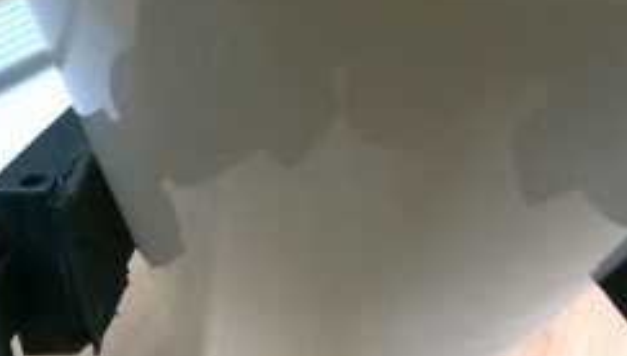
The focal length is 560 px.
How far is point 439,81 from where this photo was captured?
0.041 metres

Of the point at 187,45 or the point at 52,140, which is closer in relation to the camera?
the point at 187,45

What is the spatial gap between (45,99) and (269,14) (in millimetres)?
268

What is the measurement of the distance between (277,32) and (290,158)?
0.013m

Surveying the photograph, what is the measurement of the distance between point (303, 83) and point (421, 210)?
0.017 m

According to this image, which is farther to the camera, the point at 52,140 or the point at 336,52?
the point at 52,140

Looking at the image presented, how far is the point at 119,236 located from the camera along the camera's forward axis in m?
0.088

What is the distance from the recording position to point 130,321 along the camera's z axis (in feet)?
0.708

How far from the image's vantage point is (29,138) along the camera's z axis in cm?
25.5

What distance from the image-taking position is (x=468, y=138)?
4.5cm

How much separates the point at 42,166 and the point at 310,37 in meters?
0.053

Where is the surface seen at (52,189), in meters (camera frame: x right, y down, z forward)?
(-0.034, 0.001, 0.073)

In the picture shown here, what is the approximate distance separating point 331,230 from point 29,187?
43 millimetres

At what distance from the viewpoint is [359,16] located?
0.038m

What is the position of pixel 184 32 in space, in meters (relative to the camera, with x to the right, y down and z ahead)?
(-0.010, -0.012, 0.043)

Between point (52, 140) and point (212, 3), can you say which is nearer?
point (212, 3)

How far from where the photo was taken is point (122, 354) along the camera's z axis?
0.207 metres

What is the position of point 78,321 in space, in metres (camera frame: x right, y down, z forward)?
(-0.033, 0.020, 0.081)

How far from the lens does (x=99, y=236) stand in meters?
0.082

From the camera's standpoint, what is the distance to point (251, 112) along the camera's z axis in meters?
0.047
